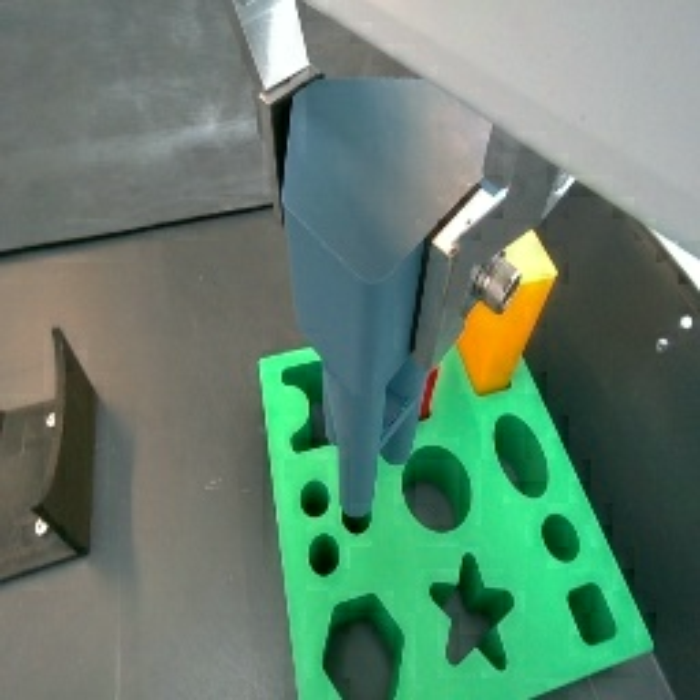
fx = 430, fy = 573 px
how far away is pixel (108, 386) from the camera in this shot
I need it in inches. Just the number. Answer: 16.1
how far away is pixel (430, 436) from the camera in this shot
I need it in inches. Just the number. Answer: 13.5
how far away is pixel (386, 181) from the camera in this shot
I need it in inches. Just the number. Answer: 4.9
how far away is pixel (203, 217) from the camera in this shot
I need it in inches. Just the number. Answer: 20.6
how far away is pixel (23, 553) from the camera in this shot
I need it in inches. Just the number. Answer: 13.0
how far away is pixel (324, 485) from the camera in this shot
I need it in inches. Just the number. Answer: 12.6
